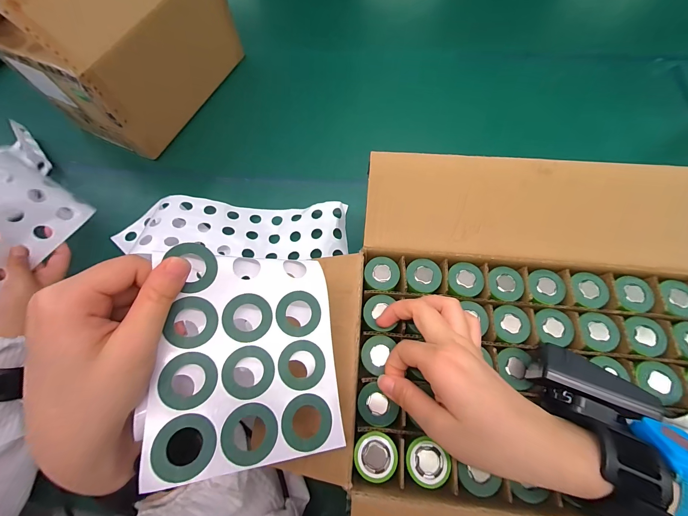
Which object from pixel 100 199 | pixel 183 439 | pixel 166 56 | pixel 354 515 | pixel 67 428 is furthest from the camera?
pixel 100 199

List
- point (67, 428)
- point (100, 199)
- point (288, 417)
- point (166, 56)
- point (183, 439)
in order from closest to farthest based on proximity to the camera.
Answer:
point (67, 428) < point (183, 439) < point (288, 417) < point (166, 56) < point (100, 199)

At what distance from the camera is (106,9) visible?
0.40 metres

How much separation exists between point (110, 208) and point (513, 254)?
24.71 inches

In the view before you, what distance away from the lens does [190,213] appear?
44.2 centimetres

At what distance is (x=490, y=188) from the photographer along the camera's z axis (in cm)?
27.6

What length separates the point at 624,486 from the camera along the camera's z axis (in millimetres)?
157

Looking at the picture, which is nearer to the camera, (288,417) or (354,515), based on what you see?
(288,417)

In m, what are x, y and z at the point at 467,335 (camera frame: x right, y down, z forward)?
(0.093, 0.058, 0.224)

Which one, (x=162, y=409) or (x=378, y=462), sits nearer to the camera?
(x=162, y=409)

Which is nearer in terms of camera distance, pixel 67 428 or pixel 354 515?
pixel 67 428

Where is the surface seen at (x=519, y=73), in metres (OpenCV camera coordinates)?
(0.358, -0.376, 0.606)

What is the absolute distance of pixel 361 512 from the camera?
0.21 metres

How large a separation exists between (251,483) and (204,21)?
651mm

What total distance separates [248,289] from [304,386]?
7.4cm

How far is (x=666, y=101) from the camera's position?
1.754ft

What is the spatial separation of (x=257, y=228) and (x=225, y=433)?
0.33 metres

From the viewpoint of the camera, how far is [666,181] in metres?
0.26

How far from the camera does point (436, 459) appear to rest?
0.22 meters

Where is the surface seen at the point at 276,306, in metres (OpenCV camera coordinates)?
(-0.046, 0.033, 0.205)

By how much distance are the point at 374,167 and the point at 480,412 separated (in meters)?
0.21

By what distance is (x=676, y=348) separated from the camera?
0.805 ft

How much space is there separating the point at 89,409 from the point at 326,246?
1.048 feet
